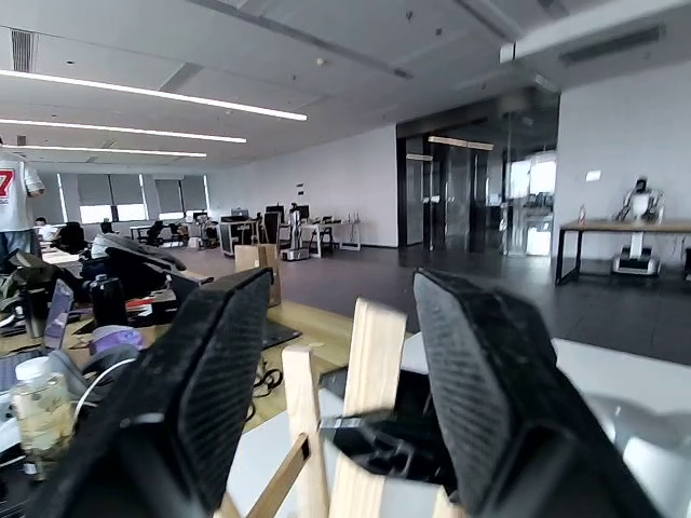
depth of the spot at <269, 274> 3.8 inches
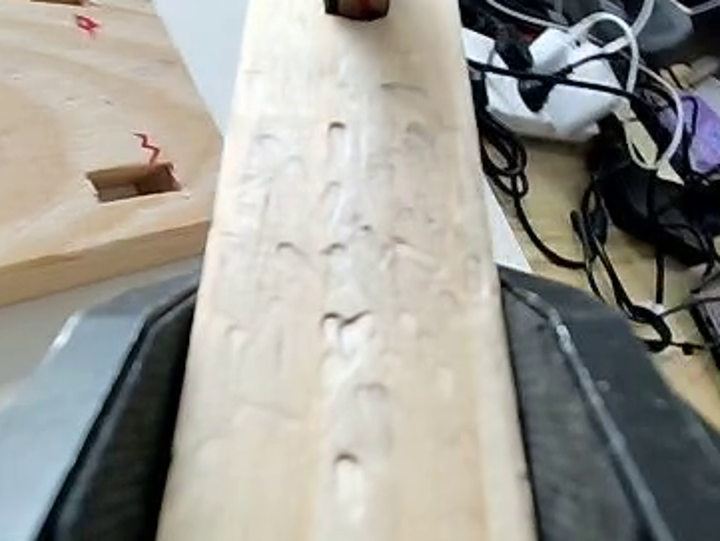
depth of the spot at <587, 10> 24.1 inches
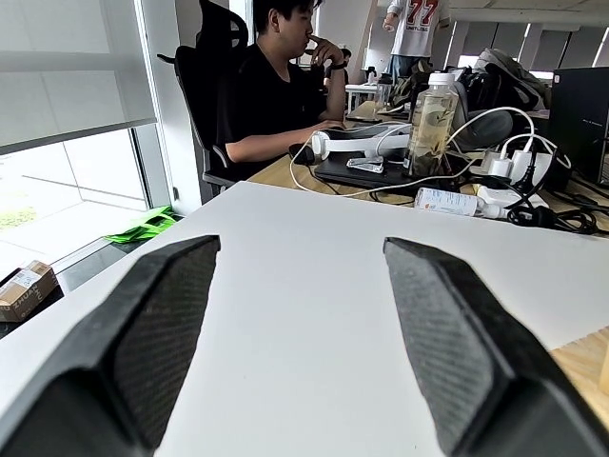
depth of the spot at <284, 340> 9.6 inches
